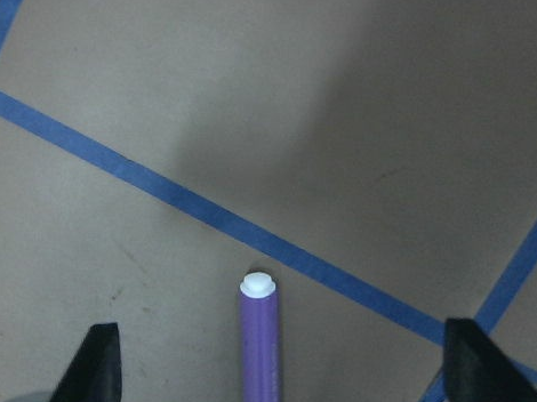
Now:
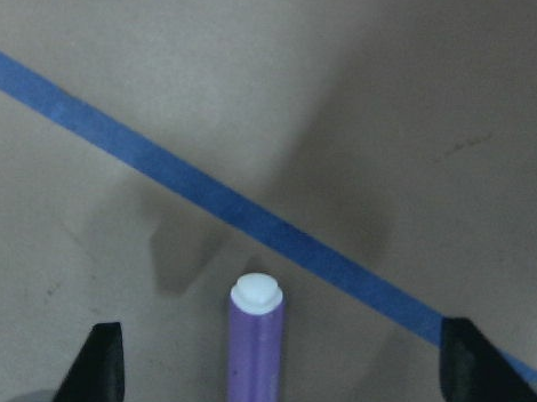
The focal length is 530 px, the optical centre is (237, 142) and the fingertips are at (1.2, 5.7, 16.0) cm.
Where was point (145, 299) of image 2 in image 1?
[181, 298]
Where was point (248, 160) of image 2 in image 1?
[246, 194]
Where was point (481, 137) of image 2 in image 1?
[397, 169]
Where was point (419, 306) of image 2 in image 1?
[372, 289]
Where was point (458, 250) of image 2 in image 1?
[392, 247]
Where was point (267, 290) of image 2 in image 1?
[264, 281]
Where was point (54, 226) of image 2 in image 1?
[116, 249]
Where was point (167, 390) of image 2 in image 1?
[199, 366]
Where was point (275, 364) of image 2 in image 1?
[275, 336]
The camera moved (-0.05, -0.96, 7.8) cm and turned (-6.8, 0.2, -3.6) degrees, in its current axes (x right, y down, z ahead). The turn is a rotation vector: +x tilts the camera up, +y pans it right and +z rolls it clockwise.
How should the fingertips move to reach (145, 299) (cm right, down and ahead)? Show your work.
In image 1: (181, 298)
Lens distortion: small
Without the rotation = (181, 298) rotated by (6.8, -0.2, 3.6) degrees = (173, 228)
Disparity in y = 228 - 299 = -71 px
Pixels from centre = 228 - 142 = 86 px
Depth = (focal length · move down - pixels from centre · move ahead) / disparity = (530 · (-0.96) - 86 · 7.8) / (-71) = (-508.8 - 670.8) / (-71) = -1179.6 / (-71) = 16.6 cm
Right of the camera = (x - centre x) · depth / focal length = (145 - 237) · 16.6 / 530 = -2.9 cm
Down from the camera = (y - centre y) · depth / focal length = (299 - 142) · 16.6 / 530 = 4.9 cm
From the fingertips = (right, down, depth) - fingertips = (-2.9, 4.9, 16.6) - (1.2, 5.7, 16.0) = (-4.1, -0.8, 0.6) cm
Between the fingers? maybe
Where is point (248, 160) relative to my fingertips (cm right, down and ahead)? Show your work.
In image 1: (246, 194)
Lens distortion: small
Without the rotation = (246, 194) rotated by (6.8, -0.2, 3.6) degrees = (243, 131)
Disparity in y = 131 - 160 = -29 px
Pixels from centre = 131 - 142 = -11 px
Depth = (focal length · move down - pixels from centre · move ahead) / disparity = (530 · (-0.96) - (-11) · 7.8) / (-29) = (-508.8 - (-85.8)) / (-29) = -423 / (-29) = 14.6 cm
Right of the camera = (x - centre x) · depth / focal length = (248 - 237) · 14.6 / 530 = 0.3 cm
Down from the camera = (y - centre y) · depth / focal length = (160 - 142) · 14.6 / 530 = 0.5 cm
From the fingertips = (right, down, depth) - fingertips = (0.3, 0.5, 14.6) - (1.2, 5.7, 16.0) = (-0.9, -5.2, -1.4) cm
Between the fingers? no
